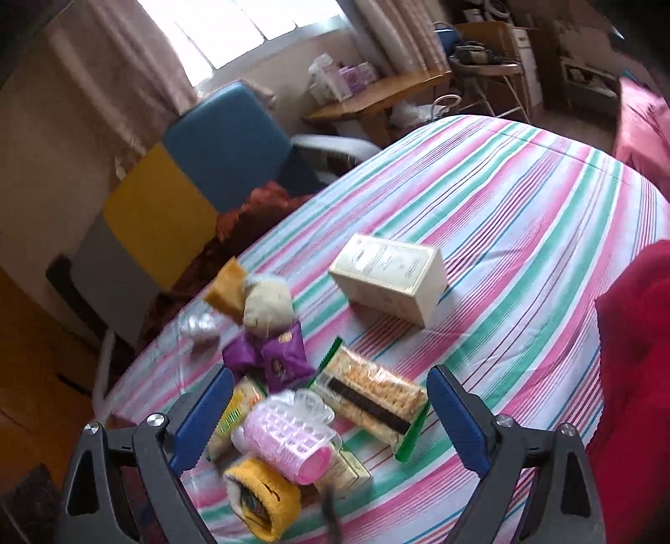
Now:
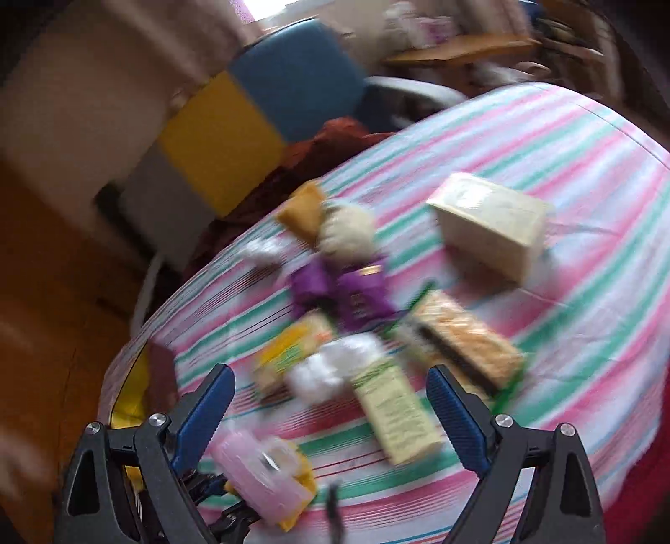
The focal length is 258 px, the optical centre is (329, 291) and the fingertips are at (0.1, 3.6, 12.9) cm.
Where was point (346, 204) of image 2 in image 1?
[265, 278]
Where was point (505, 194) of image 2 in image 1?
[395, 249]
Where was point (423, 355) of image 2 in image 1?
[337, 405]
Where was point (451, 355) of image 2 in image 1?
[360, 402]
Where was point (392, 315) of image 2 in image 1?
[309, 374]
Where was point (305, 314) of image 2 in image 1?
[239, 381]
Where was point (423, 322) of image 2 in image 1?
[334, 376]
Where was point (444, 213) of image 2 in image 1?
[341, 277]
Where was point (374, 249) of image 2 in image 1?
[292, 316]
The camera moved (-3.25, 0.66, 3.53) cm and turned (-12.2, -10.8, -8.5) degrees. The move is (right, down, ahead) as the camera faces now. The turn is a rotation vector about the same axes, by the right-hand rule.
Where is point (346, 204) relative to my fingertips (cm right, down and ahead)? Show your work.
In image 1: (265, 278)
Lens distortion: too large to triangulate
Depth ≈ 26.2 cm
Right of the camera ≈ 1.9 cm
Down from the camera ≈ -9.3 cm
From the fingertips = (right, down, depth) - fingertips = (1.9, -9.3, 26.2) - (0.1, 3.6, 12.9) = (1.8, -12.9, 13.3) cm
Between the fingers? no
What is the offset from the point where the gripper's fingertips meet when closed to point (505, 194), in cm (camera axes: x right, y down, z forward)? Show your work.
In image 1: (395, 249)
Lens distortion: too large to triangulate
Depth ≈ 15.6 cm
Right of the camera ≈ 13.7 cm
Down from the camera ≈ -7.6 cm
From the fingertips = (right, down, depth) - fingertips = (13.7, -7.6, 15.6) - (0.1, 3.6, 12.9) = (13.6, -11.2, 2.7) cm
Between the fingers? no
